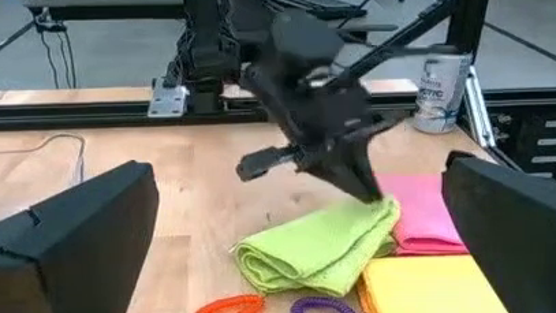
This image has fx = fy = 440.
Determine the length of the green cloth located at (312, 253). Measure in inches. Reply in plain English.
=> In real life, the green cloth located at (312, 253) is about 5.8 inches long.
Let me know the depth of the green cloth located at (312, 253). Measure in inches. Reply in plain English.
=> From the viewpoint of this photo, the green cloth located at (312, 253) is 16.2 inches away.
